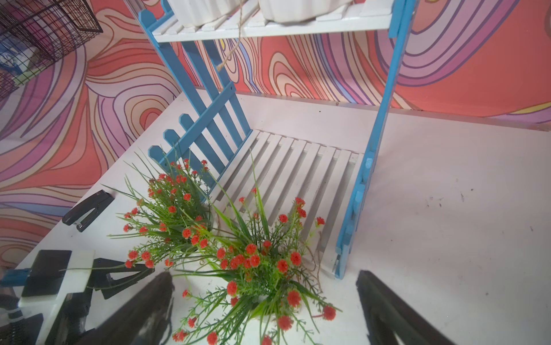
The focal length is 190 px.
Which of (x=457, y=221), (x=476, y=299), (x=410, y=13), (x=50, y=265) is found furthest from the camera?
(x=457, y=221)

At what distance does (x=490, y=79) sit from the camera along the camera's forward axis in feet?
1.134

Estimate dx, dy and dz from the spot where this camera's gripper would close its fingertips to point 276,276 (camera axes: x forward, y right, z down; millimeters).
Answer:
(87, 7, 41)

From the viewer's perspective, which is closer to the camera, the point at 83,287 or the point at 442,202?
the point at 83,287

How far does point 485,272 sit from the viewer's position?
0.843 feet

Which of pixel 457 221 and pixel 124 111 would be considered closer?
pixel 457 221

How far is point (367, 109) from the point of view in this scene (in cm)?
47.4

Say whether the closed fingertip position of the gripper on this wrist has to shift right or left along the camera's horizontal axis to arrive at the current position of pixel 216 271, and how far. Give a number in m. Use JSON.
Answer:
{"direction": "left", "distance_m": 0.051}

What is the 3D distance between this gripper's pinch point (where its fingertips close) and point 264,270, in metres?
0.106

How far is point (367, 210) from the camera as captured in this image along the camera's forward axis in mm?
337

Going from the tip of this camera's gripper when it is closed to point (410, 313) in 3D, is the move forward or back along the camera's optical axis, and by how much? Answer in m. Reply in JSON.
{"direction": "back", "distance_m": 0.026}

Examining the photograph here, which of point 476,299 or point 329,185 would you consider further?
point 329,185

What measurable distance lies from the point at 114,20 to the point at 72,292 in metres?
0.677

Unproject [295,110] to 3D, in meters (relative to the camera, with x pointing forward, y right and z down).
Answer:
(0.528, 0.075, -0.158)

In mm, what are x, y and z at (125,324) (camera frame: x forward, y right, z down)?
(61, -45, 45)

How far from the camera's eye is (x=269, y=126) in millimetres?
518

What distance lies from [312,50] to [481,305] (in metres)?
0.508

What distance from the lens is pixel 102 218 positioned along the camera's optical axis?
484mm

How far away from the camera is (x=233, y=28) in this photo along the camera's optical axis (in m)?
0.194

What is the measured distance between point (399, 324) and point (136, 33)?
0.862 metres

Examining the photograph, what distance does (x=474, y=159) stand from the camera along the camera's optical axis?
33.8cm

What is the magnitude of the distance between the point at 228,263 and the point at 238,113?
1.110 feet

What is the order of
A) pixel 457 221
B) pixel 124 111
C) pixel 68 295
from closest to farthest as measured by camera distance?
pixel 68 295 → pixel 457 221 → pixel 124 111

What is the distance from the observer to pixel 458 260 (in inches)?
10.63

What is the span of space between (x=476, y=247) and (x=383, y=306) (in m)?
0.317

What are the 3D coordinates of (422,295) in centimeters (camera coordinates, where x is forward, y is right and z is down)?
(25.9, 20.7, 15.4)

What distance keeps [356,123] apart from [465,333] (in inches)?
14.15
